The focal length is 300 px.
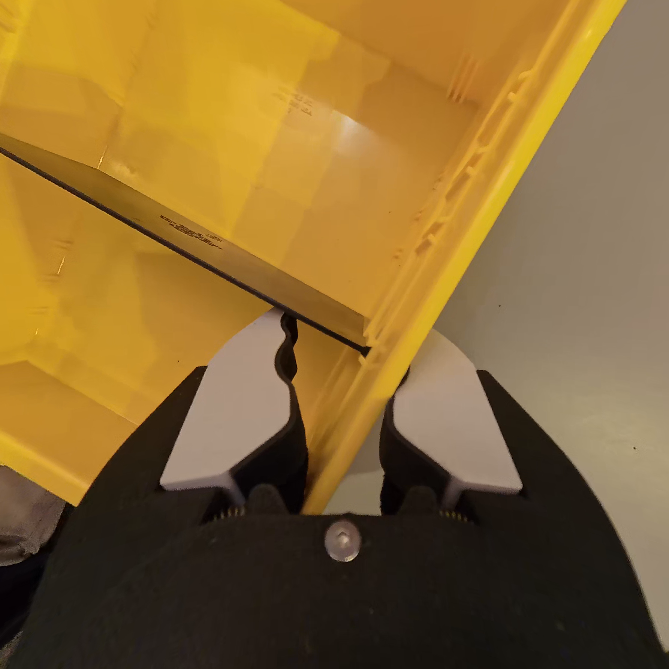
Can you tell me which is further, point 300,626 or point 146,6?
point 146,6

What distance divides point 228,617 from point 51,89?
0.757 ft

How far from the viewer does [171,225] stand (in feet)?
0.462

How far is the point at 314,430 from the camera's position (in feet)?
0.517

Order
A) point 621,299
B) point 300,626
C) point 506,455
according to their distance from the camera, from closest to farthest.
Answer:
point 300,626 → point 506,455 → point 621,299

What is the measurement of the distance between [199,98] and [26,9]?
7.0 cm

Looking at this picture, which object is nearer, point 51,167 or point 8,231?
point 51,167

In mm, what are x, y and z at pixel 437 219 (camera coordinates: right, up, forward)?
(40, 45, 116)

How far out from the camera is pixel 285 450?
0.231ft

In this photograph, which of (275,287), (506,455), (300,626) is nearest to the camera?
(300,626)

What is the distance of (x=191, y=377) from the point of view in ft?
0.288

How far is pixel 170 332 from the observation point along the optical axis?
19.4 centimetres

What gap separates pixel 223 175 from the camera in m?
0.176

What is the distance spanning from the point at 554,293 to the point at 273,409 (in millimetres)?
169

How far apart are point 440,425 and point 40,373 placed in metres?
0.255

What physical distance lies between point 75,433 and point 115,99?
196 mm

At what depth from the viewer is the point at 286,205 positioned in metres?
0.174

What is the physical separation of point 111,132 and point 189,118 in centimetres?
5.0

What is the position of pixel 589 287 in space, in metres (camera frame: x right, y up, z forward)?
(0.140, 0.026, 0.162)

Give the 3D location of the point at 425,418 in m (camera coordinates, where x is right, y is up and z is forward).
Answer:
(0.023, -0.021, 0.075)

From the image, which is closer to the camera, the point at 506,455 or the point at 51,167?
the point at 506,455

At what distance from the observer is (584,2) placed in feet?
0.244

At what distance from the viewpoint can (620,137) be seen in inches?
5.97
